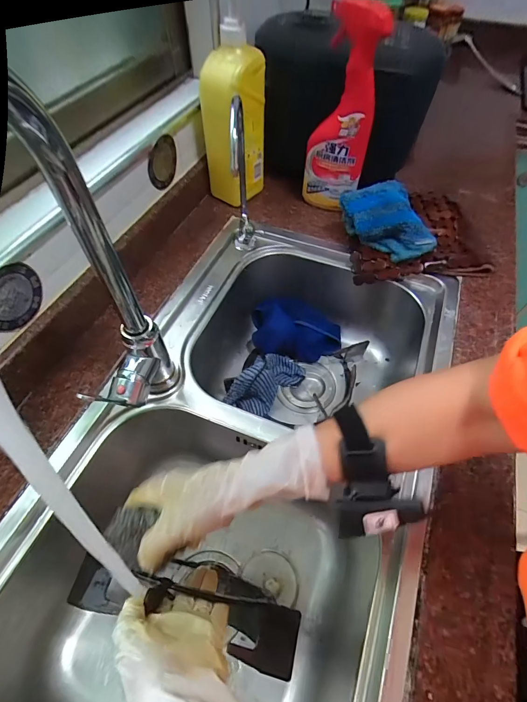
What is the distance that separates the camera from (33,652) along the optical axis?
0.385m

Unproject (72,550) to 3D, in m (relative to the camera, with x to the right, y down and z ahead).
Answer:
(-0.229, 0.240, 0.423)

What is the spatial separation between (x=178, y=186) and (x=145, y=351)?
0.330 metres

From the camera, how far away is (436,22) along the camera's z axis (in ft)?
2.661

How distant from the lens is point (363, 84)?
52.6cm

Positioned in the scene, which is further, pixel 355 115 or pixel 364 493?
pixel 355 115

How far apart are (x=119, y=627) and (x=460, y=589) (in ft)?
0.955

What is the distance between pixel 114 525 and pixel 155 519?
0.041 meters

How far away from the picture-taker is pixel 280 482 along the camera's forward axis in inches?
11.10

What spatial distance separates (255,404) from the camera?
0.592 m

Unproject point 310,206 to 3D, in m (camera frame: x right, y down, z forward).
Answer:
(0.086, -0.265, 0.645)

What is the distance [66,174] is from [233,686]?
1.831 feet

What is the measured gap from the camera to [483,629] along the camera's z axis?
11.93 inches

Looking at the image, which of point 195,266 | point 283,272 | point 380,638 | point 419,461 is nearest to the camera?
point 419,461

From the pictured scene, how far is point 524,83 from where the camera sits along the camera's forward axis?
89.8cm

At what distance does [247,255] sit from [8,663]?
578 mm

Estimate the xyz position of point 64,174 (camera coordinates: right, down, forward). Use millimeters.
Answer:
(-129, -114, 228)

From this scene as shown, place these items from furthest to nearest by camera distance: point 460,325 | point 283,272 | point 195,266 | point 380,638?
1. point 283,272
2. point 195,266
3. point 460,325
4. point 380,638

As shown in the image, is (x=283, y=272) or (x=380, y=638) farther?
(x=283, y=272)

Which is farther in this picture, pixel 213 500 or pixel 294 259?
pixel 294 259

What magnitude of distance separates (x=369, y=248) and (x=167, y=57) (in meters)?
0.444

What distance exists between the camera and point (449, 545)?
1.117 feet

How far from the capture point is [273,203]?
64.6 centimetres
